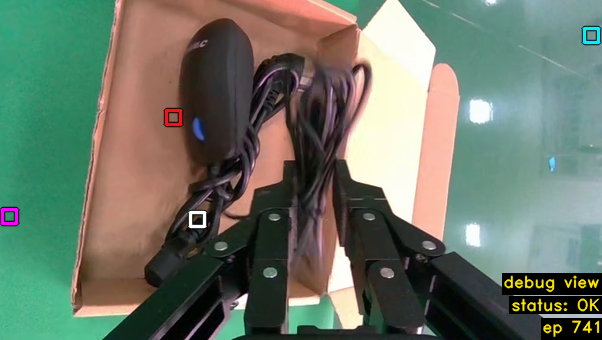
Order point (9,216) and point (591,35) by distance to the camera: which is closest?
point (9,216)

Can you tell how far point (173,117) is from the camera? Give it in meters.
0.263 metres

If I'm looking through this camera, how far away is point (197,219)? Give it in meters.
0.268 metres

